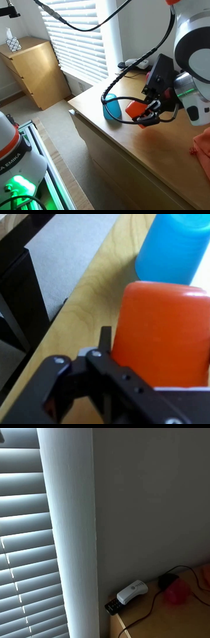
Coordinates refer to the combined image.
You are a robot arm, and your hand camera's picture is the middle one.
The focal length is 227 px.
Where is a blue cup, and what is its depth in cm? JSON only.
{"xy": [175, 249], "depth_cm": 21.8}
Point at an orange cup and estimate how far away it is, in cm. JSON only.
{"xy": [166, 323], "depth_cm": 13.4}
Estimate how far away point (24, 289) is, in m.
0.515
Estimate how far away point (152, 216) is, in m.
0.333
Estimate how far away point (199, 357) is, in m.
0.137
